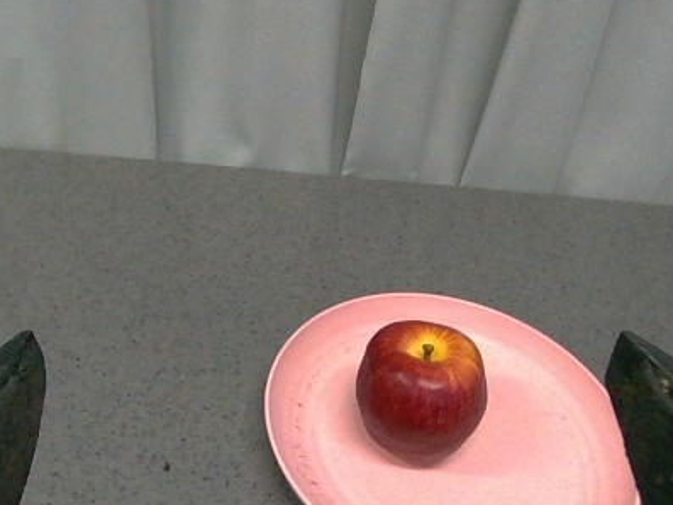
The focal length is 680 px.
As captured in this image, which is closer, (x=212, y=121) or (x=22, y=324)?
(x=22, y=324)

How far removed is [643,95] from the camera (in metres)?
0.691

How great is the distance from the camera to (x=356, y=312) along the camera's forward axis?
50.7 cm

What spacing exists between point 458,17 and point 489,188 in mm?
190

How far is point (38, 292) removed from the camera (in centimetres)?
52.6

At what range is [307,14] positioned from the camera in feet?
2.072

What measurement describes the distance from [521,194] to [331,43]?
26.2 cm

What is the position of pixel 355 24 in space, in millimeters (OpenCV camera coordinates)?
(17, -221, 654)

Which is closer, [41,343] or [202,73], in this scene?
[41,343]

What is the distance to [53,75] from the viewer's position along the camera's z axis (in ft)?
2.202

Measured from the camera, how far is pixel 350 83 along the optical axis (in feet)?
2.257

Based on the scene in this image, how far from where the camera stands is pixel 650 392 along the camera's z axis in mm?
95

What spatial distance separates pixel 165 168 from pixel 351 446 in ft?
1.320

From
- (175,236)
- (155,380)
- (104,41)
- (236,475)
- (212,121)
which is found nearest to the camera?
(236,475)

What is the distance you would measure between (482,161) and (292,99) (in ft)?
0.683

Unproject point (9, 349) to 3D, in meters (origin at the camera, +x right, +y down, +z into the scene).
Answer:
(-0.044, 0.013, 0.086)

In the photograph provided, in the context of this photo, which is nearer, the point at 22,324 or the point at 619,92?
the point at 22,324

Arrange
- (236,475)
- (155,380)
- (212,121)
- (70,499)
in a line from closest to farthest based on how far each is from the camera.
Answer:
1. (70,499)
2. (236,475)
3. (155,380)
4. (212,121)

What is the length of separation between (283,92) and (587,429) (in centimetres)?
41.3

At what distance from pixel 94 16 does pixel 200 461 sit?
452 mm

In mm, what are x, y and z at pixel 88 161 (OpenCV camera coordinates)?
(-269, -99, 710)

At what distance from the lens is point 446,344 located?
0.411 meters

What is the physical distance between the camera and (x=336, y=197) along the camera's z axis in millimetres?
697
